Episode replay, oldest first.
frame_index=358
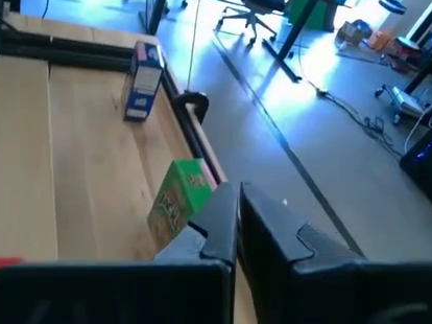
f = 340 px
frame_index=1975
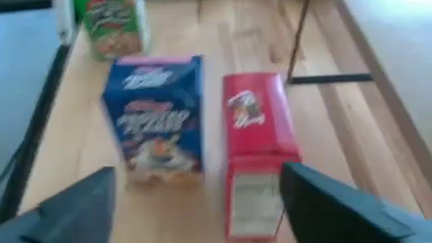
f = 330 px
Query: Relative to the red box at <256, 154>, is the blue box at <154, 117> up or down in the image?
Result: Up.
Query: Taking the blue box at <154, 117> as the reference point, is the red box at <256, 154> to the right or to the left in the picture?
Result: Right.
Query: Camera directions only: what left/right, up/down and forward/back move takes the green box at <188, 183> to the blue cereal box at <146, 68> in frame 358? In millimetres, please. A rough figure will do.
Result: 80 millimeters left, 164 millimeters up, 177 millimeters forward.
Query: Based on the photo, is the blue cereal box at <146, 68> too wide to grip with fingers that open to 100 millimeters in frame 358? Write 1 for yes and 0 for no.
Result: 0
